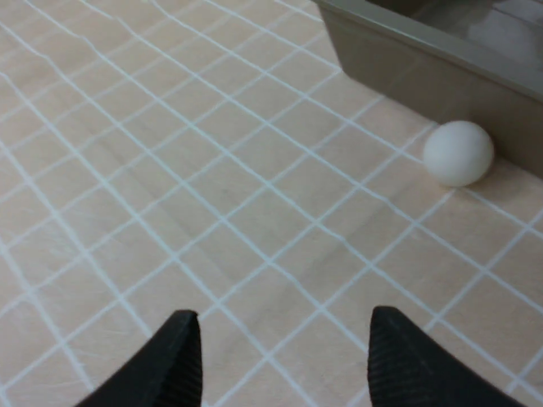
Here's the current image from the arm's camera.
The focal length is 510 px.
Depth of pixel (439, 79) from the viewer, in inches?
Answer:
approx. 12.4 in
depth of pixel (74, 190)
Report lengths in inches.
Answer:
approx. 14.8 in
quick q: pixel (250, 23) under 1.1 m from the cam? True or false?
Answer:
true
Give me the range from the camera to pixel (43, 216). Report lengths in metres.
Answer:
approx. 0.364 m
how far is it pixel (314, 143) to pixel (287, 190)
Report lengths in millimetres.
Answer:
approx. 47 mm
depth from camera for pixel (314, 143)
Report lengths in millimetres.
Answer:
approx. 371 mm
